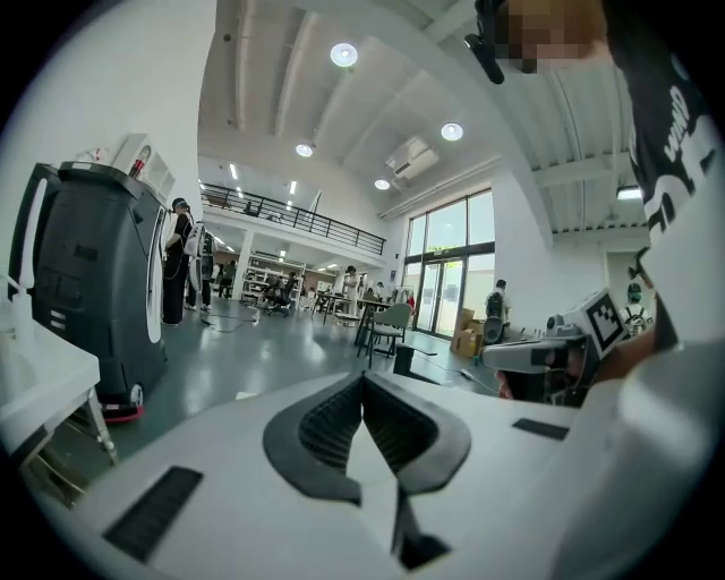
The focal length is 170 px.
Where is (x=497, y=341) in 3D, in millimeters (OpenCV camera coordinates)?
(2238, 887, 2285)

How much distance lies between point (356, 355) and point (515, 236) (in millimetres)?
3836

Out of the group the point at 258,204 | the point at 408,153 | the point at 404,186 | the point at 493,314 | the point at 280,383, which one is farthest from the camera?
the point at 404,186

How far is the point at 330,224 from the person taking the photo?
215.83 inches

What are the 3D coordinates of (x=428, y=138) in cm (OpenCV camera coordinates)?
(172.5, -380.5, 335.8)

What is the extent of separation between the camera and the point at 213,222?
363.7 centimetres

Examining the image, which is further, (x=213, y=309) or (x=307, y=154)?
(x=307, y=154)

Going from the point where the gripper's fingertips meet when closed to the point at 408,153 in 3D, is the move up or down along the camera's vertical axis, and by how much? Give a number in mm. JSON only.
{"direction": "up", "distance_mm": 3550}

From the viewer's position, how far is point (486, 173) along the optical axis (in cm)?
325.4

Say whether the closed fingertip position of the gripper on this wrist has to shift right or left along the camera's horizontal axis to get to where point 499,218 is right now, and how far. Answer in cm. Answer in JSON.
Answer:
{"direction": "right", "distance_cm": 309.4}

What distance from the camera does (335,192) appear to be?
536.4cm

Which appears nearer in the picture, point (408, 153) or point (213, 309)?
point (213, 309)

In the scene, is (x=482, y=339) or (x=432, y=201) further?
(x=432, y=201)

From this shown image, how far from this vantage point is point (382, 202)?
19.981 ft

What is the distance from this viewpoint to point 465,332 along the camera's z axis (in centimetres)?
302.2

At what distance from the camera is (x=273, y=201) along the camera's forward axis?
4596 millimetres

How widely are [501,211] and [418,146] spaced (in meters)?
2.596

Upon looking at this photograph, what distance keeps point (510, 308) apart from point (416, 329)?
9.384ft

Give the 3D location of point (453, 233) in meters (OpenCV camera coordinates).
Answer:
(2.675, -1.553, 4.462)

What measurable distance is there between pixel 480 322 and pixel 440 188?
3.732 metres

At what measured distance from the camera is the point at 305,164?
4.576 m

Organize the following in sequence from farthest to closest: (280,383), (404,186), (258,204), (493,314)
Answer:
(404,186) > (258,204) > (493,314) > (280,383)

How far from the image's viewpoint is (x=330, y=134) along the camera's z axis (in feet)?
12.632

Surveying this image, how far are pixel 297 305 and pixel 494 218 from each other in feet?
19.012

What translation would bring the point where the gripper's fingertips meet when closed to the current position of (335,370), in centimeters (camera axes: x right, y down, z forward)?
(-25.6, 76.8, 145.6)

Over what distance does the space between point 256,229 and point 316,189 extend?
2.382 m

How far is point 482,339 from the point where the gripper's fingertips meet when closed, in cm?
339.9
